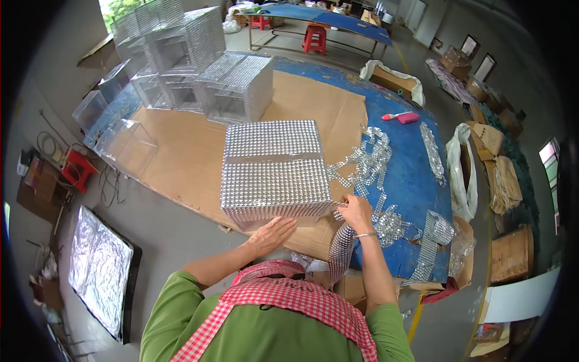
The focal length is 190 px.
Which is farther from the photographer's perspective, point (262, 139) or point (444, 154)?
point (444, 154)

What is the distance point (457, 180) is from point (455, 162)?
12.5 cm

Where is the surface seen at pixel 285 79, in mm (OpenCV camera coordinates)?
(-13, -603, 956)

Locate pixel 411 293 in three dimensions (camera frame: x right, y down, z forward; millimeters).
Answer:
(1008, 886, 1057)

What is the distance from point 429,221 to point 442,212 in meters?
0.13

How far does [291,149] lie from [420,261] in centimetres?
70.0

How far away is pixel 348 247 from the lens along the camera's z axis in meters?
0.54

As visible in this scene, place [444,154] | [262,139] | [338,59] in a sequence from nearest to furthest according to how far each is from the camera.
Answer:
[262,139]
[444,154]
[338,59]

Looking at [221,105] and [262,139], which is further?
[221,105]

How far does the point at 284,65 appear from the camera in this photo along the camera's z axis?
1015 mm

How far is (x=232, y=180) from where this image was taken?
0.43m

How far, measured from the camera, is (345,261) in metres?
0.57

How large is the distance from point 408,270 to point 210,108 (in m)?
1.11

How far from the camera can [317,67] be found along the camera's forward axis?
3.506 feet

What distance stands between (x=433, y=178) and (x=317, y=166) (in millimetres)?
763

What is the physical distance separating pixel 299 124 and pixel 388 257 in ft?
1.93

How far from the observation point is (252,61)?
2.133 feet

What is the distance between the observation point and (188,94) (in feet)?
2.81

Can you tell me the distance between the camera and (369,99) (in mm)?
978

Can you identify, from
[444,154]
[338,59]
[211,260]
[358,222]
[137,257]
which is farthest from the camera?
[338,59]

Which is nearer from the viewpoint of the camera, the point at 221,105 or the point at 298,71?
the point at 221,105

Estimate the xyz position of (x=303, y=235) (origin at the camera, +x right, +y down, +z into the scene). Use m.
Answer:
(0.054, 0.180, 0.628)

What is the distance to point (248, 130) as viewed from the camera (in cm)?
49.2
